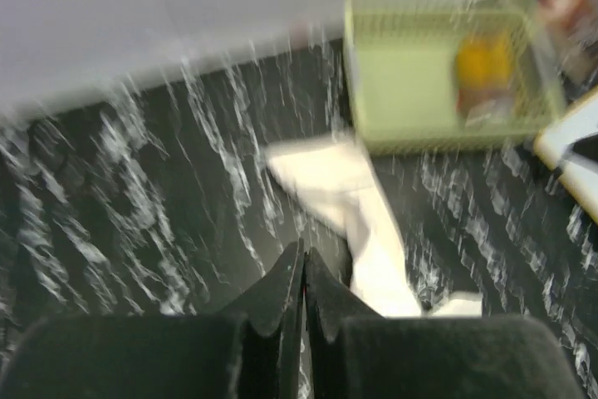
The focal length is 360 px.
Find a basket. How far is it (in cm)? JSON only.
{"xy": [404, 35], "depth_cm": 58.7}
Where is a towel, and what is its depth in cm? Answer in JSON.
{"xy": [321, 168], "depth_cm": 52.3}
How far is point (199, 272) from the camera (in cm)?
48.0
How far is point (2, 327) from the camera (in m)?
0.442
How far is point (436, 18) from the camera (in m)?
0.562
